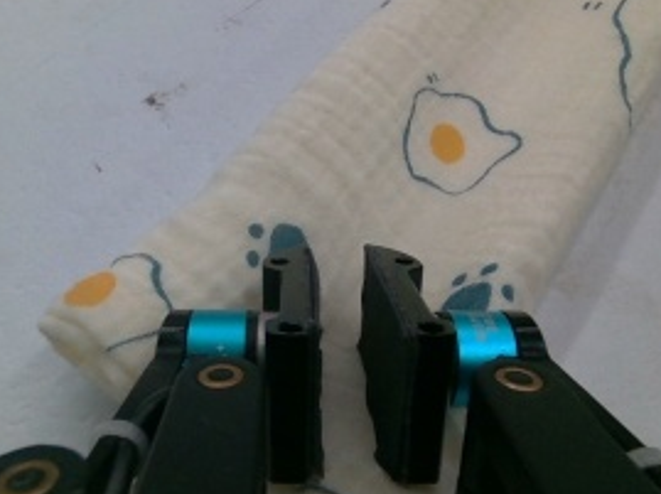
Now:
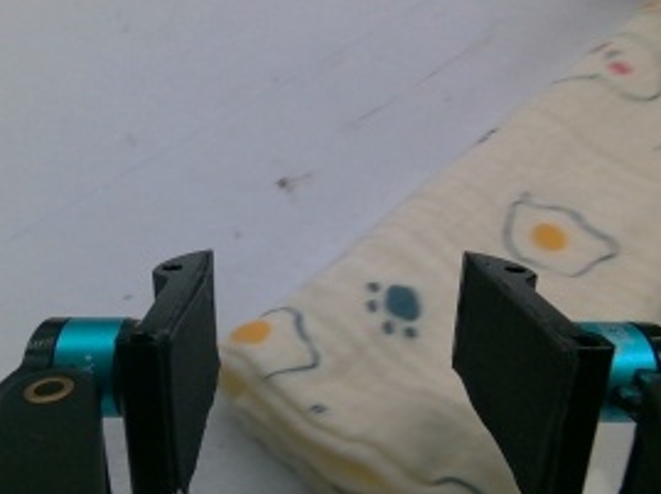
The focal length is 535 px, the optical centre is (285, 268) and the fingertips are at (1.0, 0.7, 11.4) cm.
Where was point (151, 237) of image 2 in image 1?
out of view
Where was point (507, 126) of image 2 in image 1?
out of view
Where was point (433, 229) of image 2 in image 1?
[324, 135]
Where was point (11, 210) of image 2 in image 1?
out of view
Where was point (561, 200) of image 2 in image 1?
[470, 84]
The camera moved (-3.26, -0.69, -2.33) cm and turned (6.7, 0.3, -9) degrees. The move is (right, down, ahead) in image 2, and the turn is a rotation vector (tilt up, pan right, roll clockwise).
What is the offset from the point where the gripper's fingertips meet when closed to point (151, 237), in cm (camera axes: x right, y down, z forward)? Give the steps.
In image 1: out of view, so can't triangulate
Depth: about 16.7 cm
Right of the camera = (x - centre x) * depth / focal length = (151 - 285) * 16.7 / 535 = -4.2 cm
Down from the camera = (y - centre y) * depth / focal length = (237 - 268) * 16.7 / 535 = -1.0 cm
From the fingertips = (right, down, depth) - fingertips = (-4.2, -1.0, 16.7) - (1.0, 0.7, 11.4) = (-5.2, -1.7, 5.3) cm
Would the fingertips close on that exact spot? no
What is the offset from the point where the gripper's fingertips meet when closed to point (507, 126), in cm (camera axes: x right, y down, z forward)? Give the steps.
In image 1: out of view, so can't triangulate
Depth: about 18.1 cm
Right of the camera = (x - centre x) * depth / focal length = (507 - 285) * 18.1 / 535 = 7.5 cm
Down from the camera = (y - centre y) * depth / focal length = (126 - 268) * 18.1 / 535 = -4.8 cm
From the fingertips = (right, down, depth) - fingertips = (7.5, -4.8, 18.1) - (1.0, 0.7, 11.4) = (6.5, -5.5, 6.7) cm
Would the fingertips close on that exact spot? no
